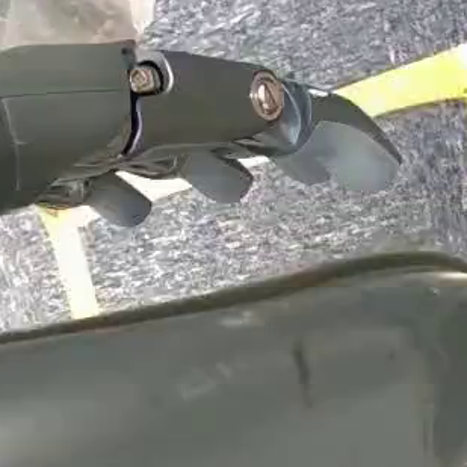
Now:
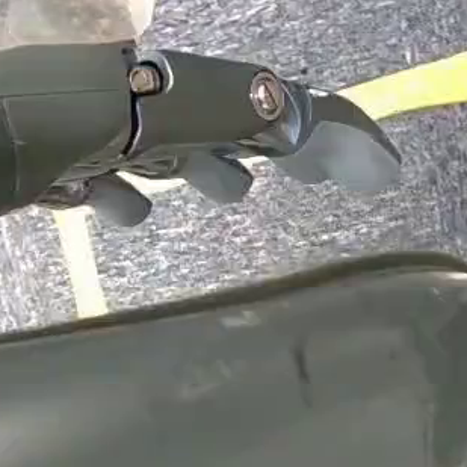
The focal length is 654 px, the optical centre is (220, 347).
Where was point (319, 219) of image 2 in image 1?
[311, 222]
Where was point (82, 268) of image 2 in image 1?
[77, 280]
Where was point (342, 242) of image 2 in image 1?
[335, 243]
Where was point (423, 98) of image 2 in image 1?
[409, 98]
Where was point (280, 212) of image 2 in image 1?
[272, 216]
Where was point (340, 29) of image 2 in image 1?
[324, 33]
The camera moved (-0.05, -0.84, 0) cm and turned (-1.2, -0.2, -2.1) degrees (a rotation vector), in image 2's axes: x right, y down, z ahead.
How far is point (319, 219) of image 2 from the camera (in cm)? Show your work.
Match in image 1: (311, 222)
Lens distortion: small
With the camera's turn undone = (311, 222) rotated by (1.2, 0.2, 2.1) degrees = (319, 211)
Disparity in y = 211 - 219 = -8 px, too small to triangulate
Estimated depth ~ 67.0 cm
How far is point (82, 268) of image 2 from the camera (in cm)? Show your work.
Match in image 1: (77, 280)
Lens distortion: small
With the camera's turn undone = (77, 280) rotated by (1.2, 0.2, 2.1) degrees = (82, 261)
Disparity in y = 261 - 268 = -7 px, too small to triangulate
Estimated depth ~ 80.7 cm
